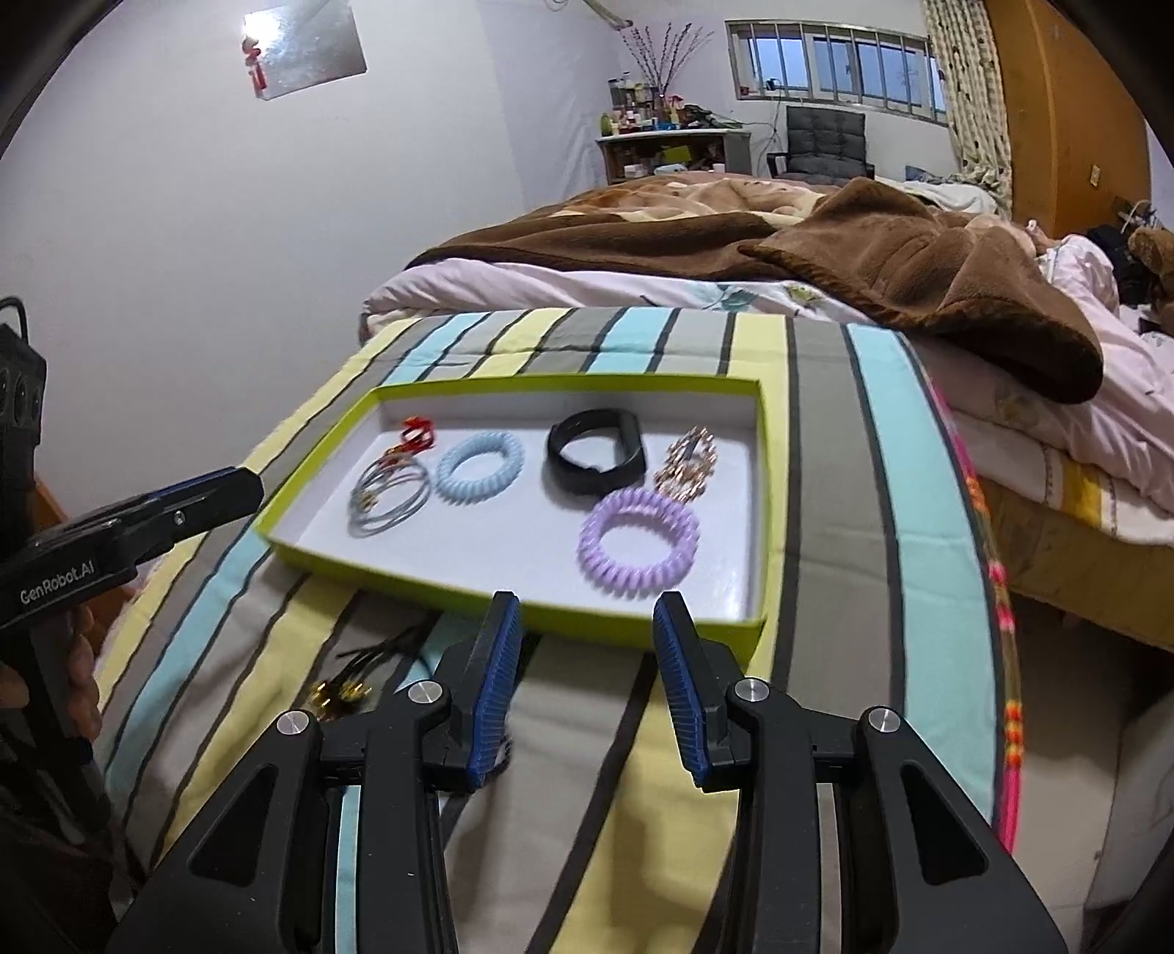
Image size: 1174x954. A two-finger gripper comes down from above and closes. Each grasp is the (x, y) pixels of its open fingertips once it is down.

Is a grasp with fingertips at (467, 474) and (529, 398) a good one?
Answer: No

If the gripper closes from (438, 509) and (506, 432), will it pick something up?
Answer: Yes

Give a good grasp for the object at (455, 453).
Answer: [[448, 517], [506, 429]]

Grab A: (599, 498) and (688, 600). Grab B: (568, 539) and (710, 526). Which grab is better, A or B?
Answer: B

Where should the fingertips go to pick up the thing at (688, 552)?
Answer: [[560, 555], [718, 533]]

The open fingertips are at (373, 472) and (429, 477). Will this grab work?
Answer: Yes

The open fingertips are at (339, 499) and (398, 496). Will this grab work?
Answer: Yes

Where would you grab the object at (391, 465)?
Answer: [[384, 445], [401, 496]]

